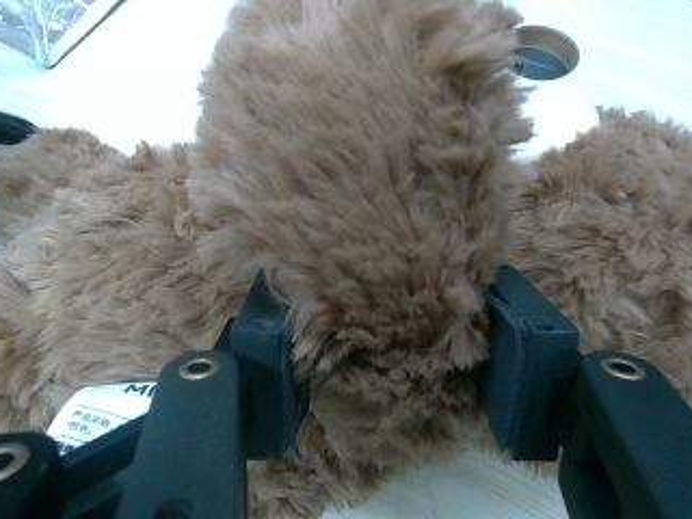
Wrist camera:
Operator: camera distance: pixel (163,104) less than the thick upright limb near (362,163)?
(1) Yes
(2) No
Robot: 2
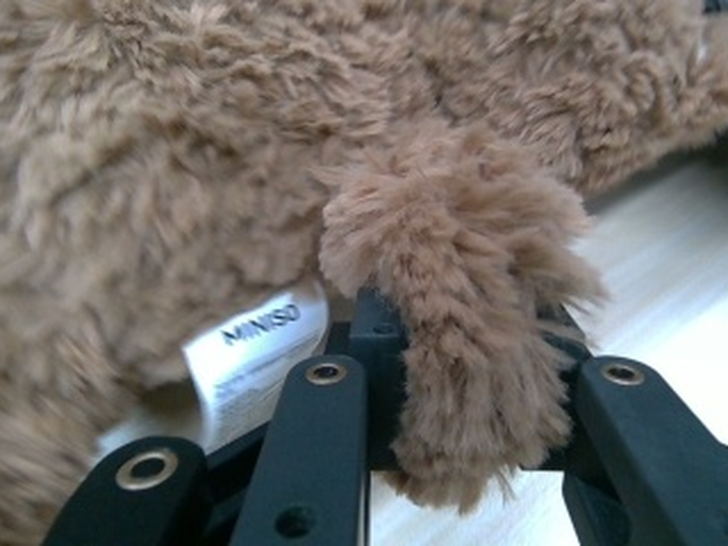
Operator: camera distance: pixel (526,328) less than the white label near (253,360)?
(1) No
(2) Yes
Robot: 2
